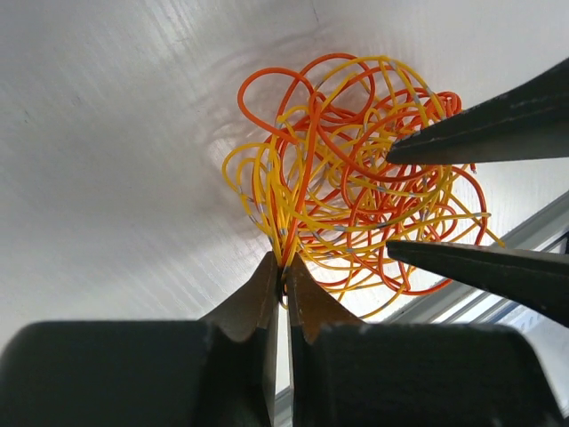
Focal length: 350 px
[request] How much distance separates the camera from the spot at pixel (x=335, y=83)? (Unit: millimetres)
[reply] The spot at pixel (x=335, y=83) sits about 144 millimeters away.
[request] From where the camera sits, does the spot at pixel (x=549, y=81) lie nearer than the spot at pixel (x=544, y=244)?
[reply] yes
[request] Which is closer: the spot at pixel (x=311, y=313), the spot at pixel (x=515, y=326)?
[reply] The spot at pixel (x=311, y=313) is nearer the lens.
[request] Would you say the spot at pixel (x=306, y=149) sits under 300 millimeters away from the camera?
[reply] yes
[request] What is the depth value of the spot at pixel (x=365, y=118)? (Unit: millimetres)
[reply] The spot at pixel (x=365, y=118) sits about 142 millimeters away.
